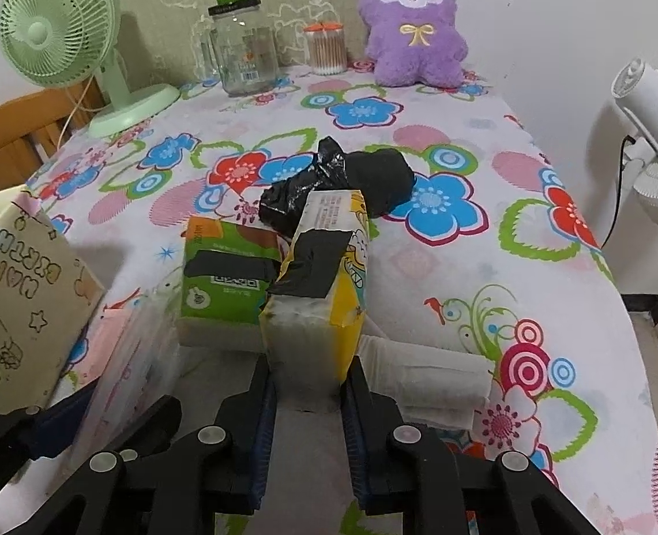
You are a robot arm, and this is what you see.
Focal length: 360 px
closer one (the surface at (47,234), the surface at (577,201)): The surface at (47,234)
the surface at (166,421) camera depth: 4.9 inches
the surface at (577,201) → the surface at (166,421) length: 33.6 inches
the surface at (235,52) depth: 15.7 inches
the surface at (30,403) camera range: 5.5 inches
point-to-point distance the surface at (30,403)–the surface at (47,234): 4.0 inches
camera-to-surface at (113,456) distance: 2.4 inches
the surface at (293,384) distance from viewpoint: 4.1 inches
